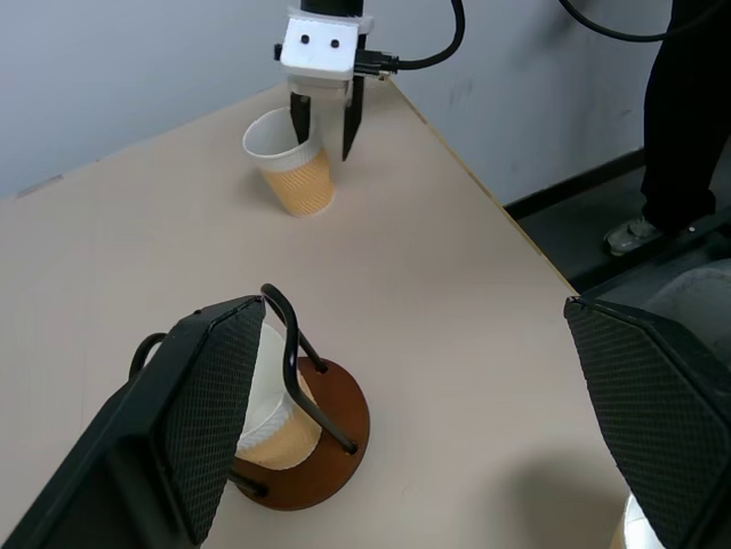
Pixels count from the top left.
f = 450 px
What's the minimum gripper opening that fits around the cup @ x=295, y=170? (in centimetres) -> 5.9cm
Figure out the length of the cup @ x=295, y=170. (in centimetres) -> 10.1cm
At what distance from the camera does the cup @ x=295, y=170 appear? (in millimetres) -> 393mm
